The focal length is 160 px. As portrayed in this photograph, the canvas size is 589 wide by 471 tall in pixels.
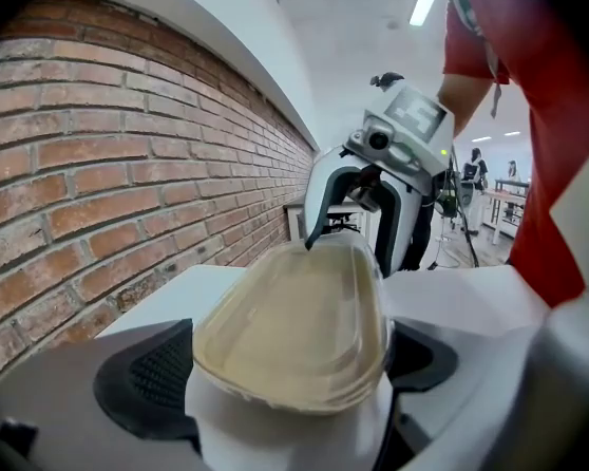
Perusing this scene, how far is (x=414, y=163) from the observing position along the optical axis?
134 millimetres

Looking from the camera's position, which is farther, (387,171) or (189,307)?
(189,307)

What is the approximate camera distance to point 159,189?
0.301 metres

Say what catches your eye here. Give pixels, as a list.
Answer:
- brick wall [76,163]

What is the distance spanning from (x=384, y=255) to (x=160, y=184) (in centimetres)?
45.6

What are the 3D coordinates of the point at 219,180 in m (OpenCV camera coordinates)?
(-0.260, -0.196, 0.509)

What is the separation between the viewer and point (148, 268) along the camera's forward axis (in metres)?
0.267

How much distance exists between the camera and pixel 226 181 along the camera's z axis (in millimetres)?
547

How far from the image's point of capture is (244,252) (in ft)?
2.138

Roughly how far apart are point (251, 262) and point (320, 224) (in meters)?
0.614

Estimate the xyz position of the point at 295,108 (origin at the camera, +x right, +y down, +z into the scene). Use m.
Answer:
(0.012, -0.923, 0.991)

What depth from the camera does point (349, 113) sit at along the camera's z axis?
98.63 inches

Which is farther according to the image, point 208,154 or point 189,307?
point 208,154

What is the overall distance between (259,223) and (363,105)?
3183mm

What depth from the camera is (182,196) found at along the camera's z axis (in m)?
0.365

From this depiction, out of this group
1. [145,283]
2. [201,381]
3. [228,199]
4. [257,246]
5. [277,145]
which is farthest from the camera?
[277,145]

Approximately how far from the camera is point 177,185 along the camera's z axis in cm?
35.0

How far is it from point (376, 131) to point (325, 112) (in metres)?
3.255
